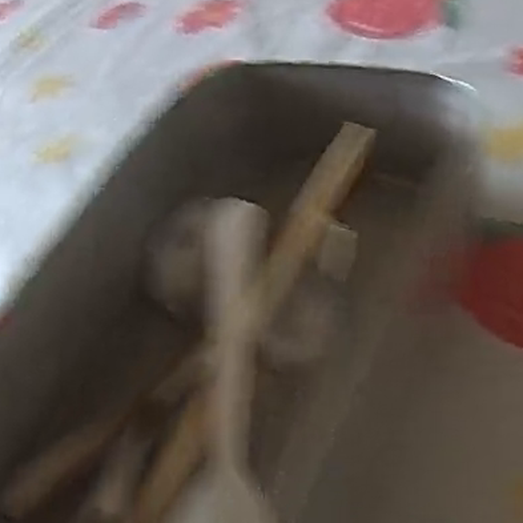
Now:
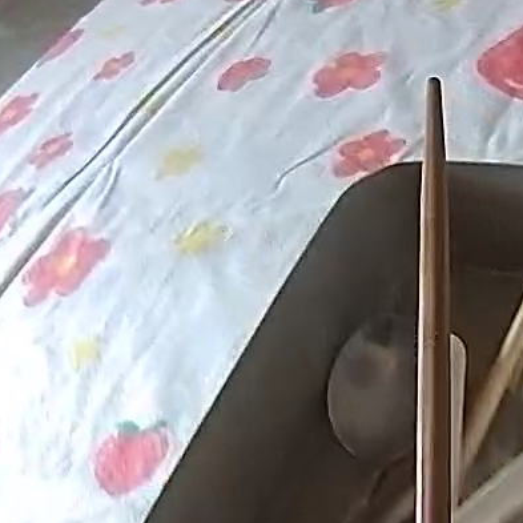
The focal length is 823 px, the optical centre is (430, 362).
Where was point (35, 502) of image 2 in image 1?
out of view
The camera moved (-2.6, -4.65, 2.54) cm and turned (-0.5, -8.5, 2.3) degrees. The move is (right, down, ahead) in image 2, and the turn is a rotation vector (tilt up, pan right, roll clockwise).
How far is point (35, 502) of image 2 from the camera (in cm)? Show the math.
Match in image 1: out of view, so can't triangulate
Estimated depth ≈ 30.4 cm
